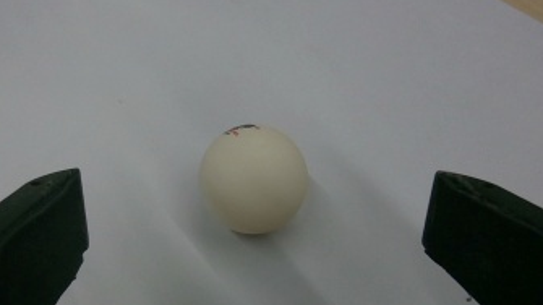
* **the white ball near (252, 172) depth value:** 114 mm
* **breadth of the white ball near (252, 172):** 37 mm
